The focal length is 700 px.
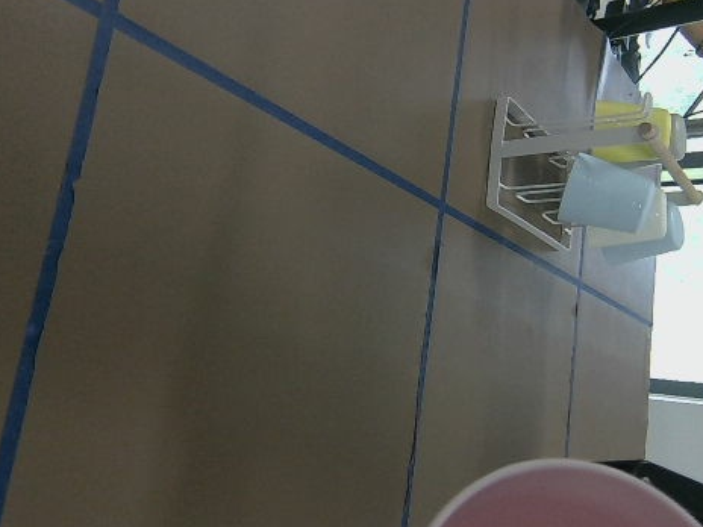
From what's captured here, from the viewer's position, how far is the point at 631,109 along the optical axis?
811 mm

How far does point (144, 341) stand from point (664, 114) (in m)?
0.65

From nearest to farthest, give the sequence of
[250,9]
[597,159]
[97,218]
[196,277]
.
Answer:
[97,218], [196,277], [250,9], [597,159]

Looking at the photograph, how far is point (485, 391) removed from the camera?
0.79m

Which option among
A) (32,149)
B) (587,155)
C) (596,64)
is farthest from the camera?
(596,64)

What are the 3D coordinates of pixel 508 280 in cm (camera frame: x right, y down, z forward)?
(18.6, 2.1, 83.5)

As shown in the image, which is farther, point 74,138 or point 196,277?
point 196,277

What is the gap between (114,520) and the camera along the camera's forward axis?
41.4cm

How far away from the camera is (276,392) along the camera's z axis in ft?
1.71

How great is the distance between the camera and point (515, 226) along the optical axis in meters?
0.86

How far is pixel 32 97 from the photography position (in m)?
0.37

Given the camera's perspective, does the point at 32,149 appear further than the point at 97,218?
No

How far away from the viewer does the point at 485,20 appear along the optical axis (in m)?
0.79

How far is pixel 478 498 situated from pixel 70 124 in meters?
0.30

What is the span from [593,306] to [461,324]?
0.41m

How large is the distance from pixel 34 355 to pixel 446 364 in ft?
1.44

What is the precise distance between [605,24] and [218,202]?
0.99 meters

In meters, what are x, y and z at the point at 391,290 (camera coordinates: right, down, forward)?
(0.037, 0.024, 0.642)

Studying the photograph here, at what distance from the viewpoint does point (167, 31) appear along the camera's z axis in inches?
17.40

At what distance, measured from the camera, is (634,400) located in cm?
124.3

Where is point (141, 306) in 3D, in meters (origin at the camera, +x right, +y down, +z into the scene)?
(-0.127, 0.026, 0.428)

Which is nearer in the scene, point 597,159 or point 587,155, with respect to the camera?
point 597,159

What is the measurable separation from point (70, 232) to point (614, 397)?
0.99 m
